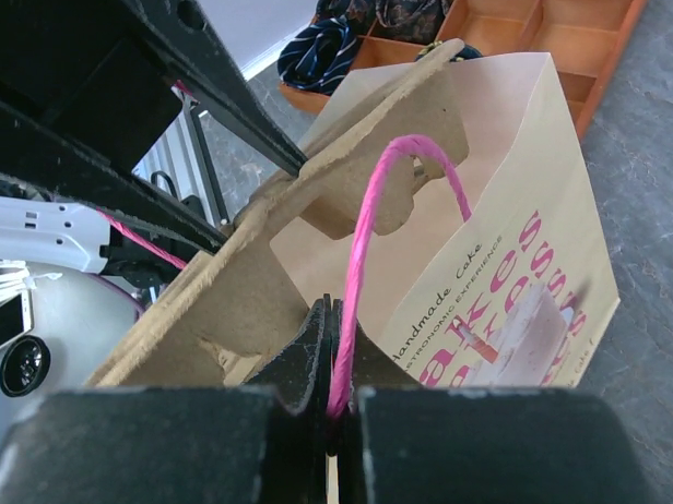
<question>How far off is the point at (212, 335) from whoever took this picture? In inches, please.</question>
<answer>4.9 in.</answer>
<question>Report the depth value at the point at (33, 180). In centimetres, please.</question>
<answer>12.5 cm.</answer>
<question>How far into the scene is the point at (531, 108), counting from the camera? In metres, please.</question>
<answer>0.163 m.</answer>
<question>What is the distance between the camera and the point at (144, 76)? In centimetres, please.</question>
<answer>16.2 cm.</answer>
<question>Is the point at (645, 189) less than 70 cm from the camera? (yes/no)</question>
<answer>Yes.</answer>
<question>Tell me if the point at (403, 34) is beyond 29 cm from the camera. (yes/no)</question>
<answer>Yes.</answer>
